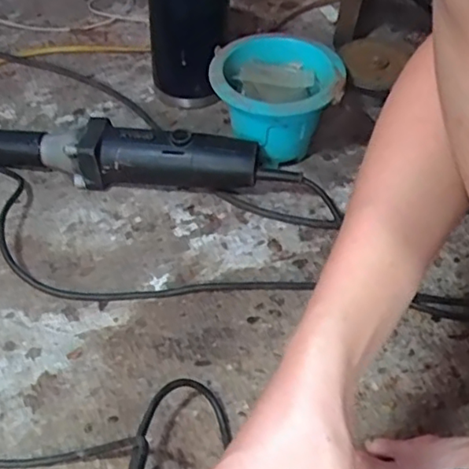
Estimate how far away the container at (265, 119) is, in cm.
71.2
